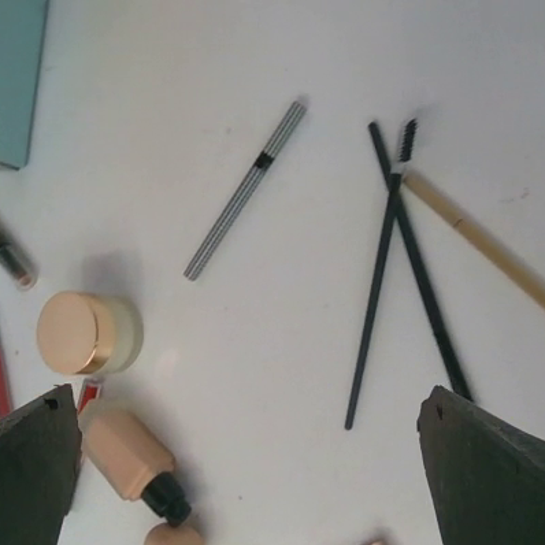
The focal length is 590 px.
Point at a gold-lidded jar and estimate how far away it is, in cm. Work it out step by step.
Pixel: (91, 322)
Opposite edges: (37, 333), (141, 333)
Size in pixels = 141 - 37 = 104 px
Real size ≈ 6.9 cm
Distance = focal length · real size / size in pixels = 590 · 6.9 / 104 = 39.1 cm
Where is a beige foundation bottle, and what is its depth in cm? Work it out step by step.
Pixel: (128, 452)
Opposite edges: (85, 410), (186, 518)
Size in pixels = √((186 - 85)² + (518 - 410)²) = 148 px
Real size ≈ 10.0 cm
Distance = focal length · real size / size in pixels = 590 · 10.0 / 148 = 39.9 cm
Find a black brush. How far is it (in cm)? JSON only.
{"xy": [410, 129], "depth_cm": 31.5}
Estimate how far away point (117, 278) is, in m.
0.425
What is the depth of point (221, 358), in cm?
38.2
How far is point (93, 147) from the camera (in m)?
0.440
